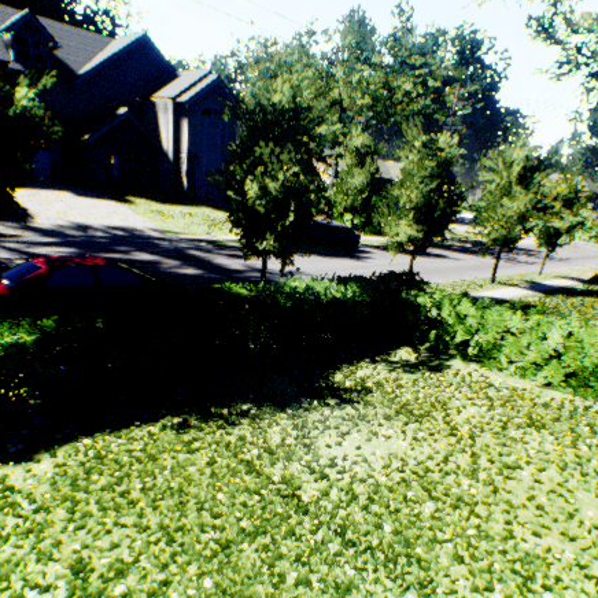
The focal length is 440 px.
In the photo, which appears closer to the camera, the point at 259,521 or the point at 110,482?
the point at 259,521

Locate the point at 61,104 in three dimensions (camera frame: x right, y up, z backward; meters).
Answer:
(-16.68, 13.48, -33.75)

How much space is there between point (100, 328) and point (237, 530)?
13.6ft

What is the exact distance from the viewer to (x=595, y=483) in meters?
5.50

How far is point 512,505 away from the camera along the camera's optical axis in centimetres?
499

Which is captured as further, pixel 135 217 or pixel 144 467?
pixel 135 217

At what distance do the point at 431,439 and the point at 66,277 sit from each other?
8571 mm

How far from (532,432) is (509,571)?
370cm

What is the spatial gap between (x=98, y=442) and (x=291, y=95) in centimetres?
1006

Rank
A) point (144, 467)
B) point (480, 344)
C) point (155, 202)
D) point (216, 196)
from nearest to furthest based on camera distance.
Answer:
point (144, 467) < point (480, 344) < point (155, 202) < point (216, 196)

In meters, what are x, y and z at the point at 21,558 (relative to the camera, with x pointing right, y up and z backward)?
(-2.68, -2.52, -4.17)

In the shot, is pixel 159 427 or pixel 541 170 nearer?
pixel 159 427

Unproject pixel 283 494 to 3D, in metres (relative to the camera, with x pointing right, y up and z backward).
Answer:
(-0.19, -2.38, -5.13)

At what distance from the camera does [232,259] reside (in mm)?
21285

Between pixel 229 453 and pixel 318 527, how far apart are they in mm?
2047

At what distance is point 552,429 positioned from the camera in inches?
280

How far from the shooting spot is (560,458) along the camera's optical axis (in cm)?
617

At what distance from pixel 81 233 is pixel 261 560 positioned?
22.0 m

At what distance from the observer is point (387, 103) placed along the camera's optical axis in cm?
3767

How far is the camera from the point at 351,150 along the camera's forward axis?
30.3m

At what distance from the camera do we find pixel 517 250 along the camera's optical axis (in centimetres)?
4299

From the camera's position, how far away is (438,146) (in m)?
17.1

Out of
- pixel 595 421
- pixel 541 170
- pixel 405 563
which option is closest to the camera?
pixel 405 563
